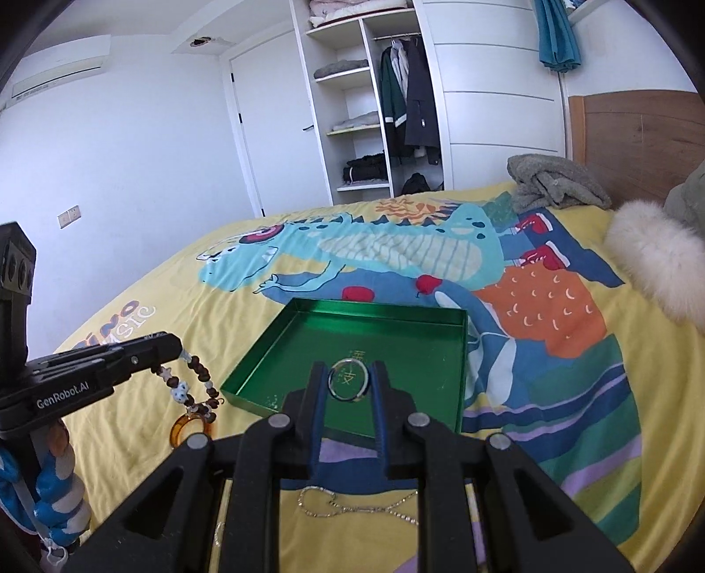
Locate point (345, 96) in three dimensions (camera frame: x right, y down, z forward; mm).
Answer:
(-23, -1522, 1650)

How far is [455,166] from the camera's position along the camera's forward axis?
126.3cm

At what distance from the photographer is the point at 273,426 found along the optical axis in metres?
0.068

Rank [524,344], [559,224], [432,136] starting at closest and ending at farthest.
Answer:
1. [524,344]
2. [559,224]
3. [432,136]

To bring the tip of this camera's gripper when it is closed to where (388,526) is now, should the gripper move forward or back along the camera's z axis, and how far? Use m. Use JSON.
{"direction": "forward", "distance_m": 0.054}

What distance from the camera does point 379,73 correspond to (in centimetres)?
117.3

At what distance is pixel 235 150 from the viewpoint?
2.194 meters

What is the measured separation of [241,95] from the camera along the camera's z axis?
1.870 metres

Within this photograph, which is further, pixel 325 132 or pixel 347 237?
pixel 325 132

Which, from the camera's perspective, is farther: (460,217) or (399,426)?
(460,217)

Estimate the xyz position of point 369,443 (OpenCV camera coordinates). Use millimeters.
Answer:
(21, 153, 252)

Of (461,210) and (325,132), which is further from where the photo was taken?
(325,132)

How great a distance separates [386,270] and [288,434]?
50.8cm

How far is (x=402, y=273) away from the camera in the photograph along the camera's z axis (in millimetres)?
535

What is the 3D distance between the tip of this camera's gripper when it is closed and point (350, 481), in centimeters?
18.7

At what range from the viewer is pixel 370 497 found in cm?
21.4

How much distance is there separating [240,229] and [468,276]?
3.489 feet

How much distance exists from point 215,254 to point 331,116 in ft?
4.131

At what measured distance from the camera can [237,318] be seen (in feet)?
1.705

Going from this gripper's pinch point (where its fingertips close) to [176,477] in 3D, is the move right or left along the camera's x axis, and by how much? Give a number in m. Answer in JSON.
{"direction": "left", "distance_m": 0.045}

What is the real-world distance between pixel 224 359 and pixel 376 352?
254 mm

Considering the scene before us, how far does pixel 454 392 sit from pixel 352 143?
196.9 centimetres

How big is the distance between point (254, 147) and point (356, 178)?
48.62 inches

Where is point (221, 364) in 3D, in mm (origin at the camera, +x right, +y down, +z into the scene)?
(-214, 113, 409)

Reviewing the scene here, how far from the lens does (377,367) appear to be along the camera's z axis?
0.368 feet

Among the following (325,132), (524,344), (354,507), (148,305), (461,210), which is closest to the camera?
(354,507)

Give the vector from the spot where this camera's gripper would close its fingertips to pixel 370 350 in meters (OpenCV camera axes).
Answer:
(0.030, 0.041, 0.258)
